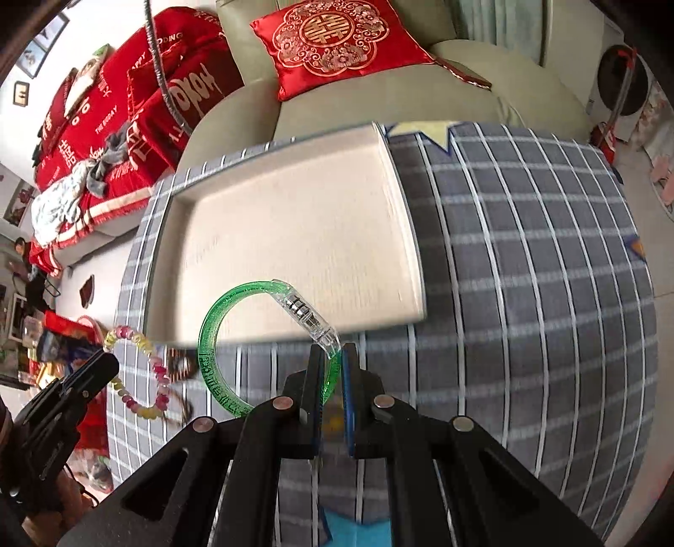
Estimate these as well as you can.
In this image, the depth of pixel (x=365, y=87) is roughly 445 mm.
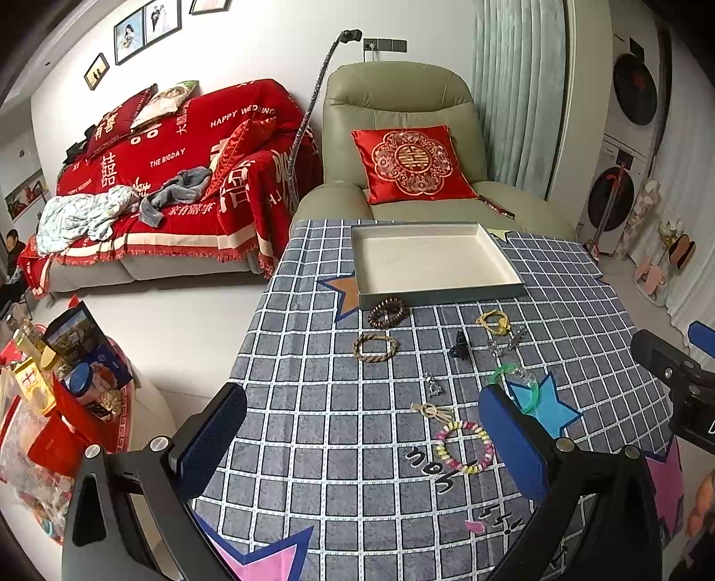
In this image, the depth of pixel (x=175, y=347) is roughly 1054 mm.
